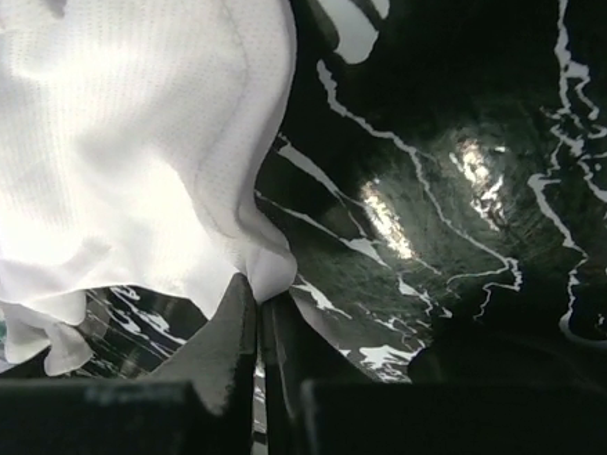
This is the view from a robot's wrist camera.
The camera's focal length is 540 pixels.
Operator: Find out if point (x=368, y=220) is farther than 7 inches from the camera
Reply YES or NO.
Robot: NO
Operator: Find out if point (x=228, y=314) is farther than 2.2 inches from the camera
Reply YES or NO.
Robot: YES
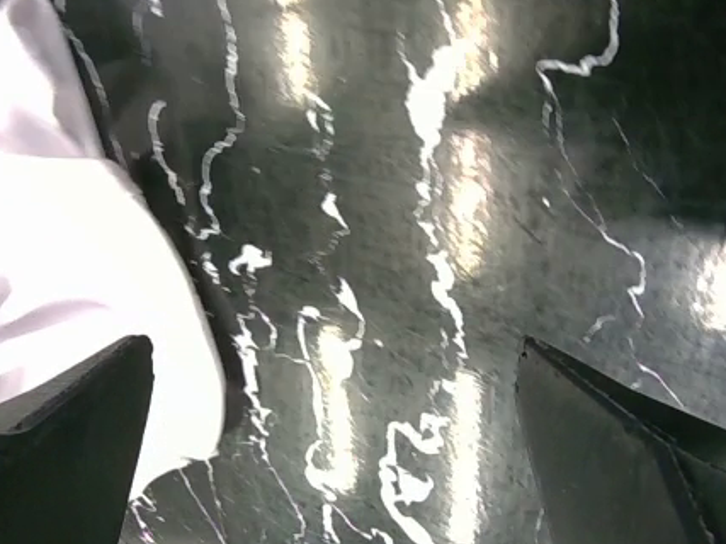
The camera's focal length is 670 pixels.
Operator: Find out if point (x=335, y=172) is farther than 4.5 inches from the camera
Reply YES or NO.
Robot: YES
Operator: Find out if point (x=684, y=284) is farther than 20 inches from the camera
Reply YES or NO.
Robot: NO
